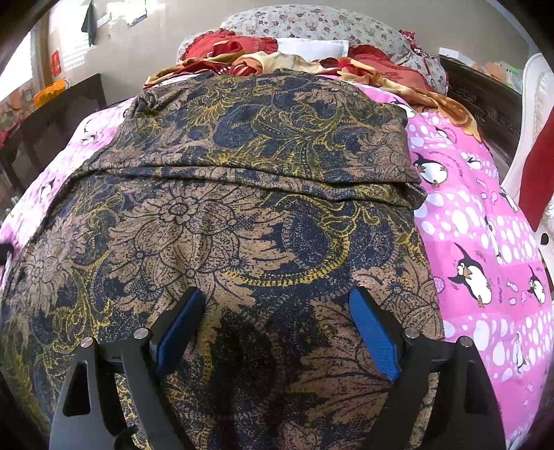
How far does the surface at [274, 309] lie from the point of view of this shot? Roughly is fine.
=> 11 cm
What's the straight distance from the surface at [418, 331] over to the surface at [398, 337]? Roughly is fine.
=> 1 cm
Depth check: is the surface at [207, 388] in front of the surface at [229, 325] from the camera's point of view?
=> yep
Need to know if the surface at [398, 337] is further from the camera than the surface at [144, 214].
=> nope
What depth does the camera see the surface at [239, 181] at? Roughly is fine.
=> 16 cm
depth of the surface at [418, 331]
Roughly is fine.
=> 7 cm
